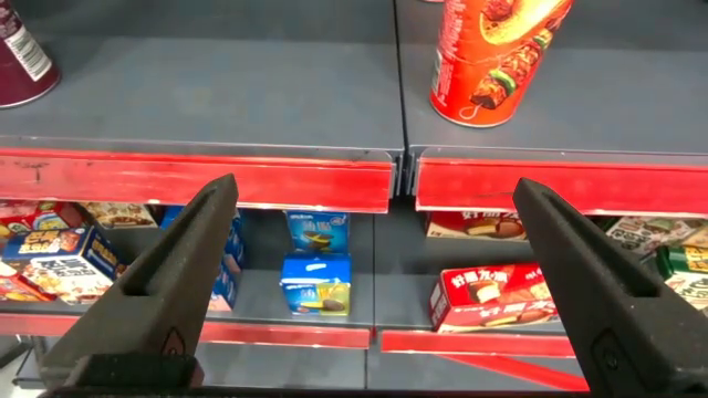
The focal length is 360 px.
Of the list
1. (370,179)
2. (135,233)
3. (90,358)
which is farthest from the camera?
(135,233)

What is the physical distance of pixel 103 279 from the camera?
538 mm

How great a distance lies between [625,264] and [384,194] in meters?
0.194

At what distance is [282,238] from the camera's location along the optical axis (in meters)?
0.656

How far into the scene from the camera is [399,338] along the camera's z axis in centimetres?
57.6

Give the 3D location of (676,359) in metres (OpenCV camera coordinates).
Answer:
(0.058, 0.029, 0.063)

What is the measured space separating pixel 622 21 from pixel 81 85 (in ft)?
1.706

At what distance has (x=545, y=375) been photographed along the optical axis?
82.8 centimetres

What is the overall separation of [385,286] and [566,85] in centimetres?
41.5

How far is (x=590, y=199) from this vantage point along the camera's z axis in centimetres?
26.6

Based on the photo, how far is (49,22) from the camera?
1.205 feet

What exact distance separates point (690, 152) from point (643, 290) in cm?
26.0

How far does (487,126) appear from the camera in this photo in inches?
10.73

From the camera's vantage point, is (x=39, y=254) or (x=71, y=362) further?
(x=39, y=254)

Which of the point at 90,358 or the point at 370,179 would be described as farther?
the point at 370,179

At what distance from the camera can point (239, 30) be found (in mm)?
373

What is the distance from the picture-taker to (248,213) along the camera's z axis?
68.6 centimetres

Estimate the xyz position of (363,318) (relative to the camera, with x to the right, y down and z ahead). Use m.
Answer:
(0.023, 0.196, 0.580)

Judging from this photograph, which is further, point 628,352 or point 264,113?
point 264,113

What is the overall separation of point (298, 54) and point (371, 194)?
17.1 centimetres

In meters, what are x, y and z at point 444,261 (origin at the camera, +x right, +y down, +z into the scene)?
(0.168, 0.113, 0.638)

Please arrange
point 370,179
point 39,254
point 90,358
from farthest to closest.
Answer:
point 39,254 → point 370,179 → point 90,358

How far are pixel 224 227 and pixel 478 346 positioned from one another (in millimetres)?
579
